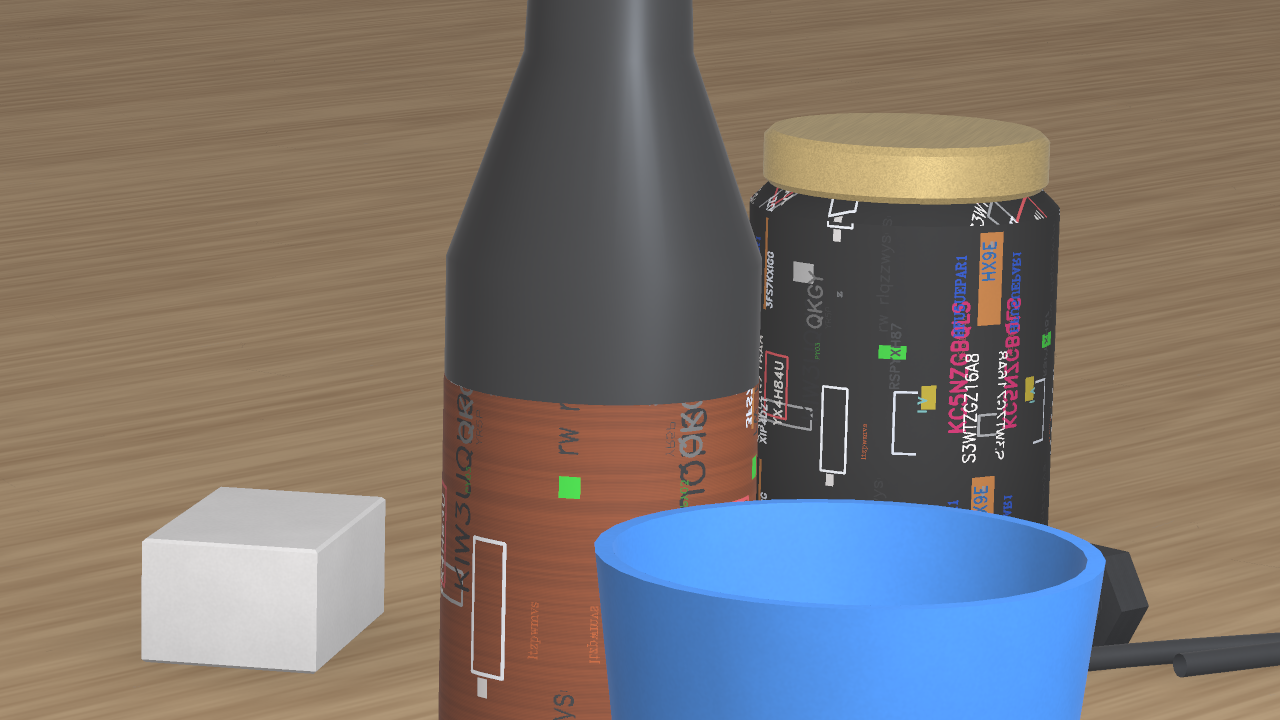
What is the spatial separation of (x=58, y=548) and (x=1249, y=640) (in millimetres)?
321

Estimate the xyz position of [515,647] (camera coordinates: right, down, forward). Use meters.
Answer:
(-0.023, 0.054, 0.900)

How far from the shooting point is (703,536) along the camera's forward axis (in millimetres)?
831

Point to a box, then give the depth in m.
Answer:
(263,579), 1.154 m

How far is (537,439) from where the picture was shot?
2.924 feet

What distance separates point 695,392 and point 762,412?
40.0 centimetres

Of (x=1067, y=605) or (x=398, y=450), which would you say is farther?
(x=398, y=450)

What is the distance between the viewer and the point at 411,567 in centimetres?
127.4

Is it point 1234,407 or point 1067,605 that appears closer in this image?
point 1067,605

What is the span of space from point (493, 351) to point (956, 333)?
1.277ft

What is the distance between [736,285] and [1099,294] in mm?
859

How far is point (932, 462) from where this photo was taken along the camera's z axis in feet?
4.17

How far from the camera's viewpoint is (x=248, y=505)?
1200 millimetres

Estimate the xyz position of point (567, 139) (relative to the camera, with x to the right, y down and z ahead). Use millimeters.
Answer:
(-13, -41, 889)

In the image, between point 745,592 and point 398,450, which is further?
point 398,450

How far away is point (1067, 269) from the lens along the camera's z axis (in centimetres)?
179.9

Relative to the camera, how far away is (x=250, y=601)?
1.16m

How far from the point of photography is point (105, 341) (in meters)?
1.60
